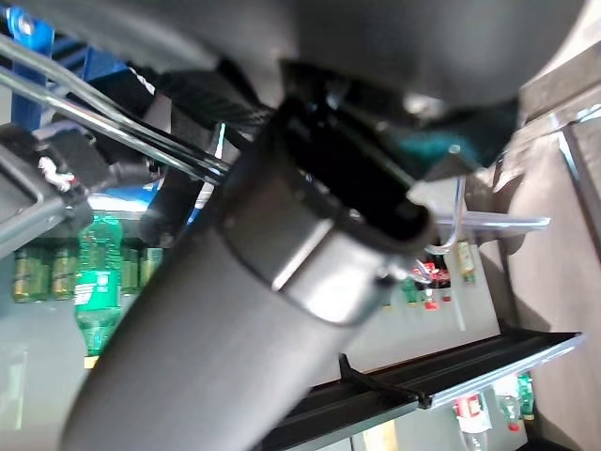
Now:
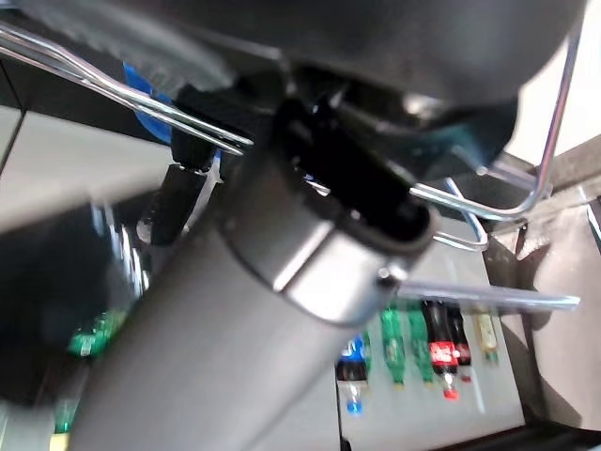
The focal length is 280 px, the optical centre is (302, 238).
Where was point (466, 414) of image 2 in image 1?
[447, 330]
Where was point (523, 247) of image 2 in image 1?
[499, 179]
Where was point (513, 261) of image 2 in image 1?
[489, 194]
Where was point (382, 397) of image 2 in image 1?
[373, 319]
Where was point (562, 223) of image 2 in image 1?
[535, 152]
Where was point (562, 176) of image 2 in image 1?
[535, 105]
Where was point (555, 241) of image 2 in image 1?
[528, 170]
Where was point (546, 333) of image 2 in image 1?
[519, 256]
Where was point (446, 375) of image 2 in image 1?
[427, 290]
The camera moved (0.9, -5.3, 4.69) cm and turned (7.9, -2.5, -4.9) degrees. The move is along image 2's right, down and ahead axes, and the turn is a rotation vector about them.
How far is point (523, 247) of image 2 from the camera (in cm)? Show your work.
In image 1: (499, 179)
Lens distortion: small
Without the rotation = (499, 179) rotated by (-7.9, 2.5, 4.9) degrees = (517, 235)
Disparity in y = 235 - 247 = -12 px
Pixels from centre = 235 - 238 = -3 px
Depth = (focal length * move down - pixels from centre * move ahead) / disparity = (280 * (-5.3) - (-3) * 4.69) / (-12) = (-1484 - (-14.07)) / (-12) = -1469.93 / (-12) = 122.5 cm
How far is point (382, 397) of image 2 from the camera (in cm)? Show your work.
In image 1: (373, 319)
Lens distortion: small
Without the rotation = (373, 319) rotated by (-7.9, 2.5, 4.9) degrees = (381, 371)
Disparity in y = 371 - 397 = -26 px
Pixels from centre = 371 - 238 = 133 px
Depth = (focal length * move down - pixels from centre * move ahead) / disparity = (280 * (-5.3) - 133 * 4.69) / (-26) = (-1484 - 623.77) / (-26) = -2107.77 / (-26) = 81.1 cm
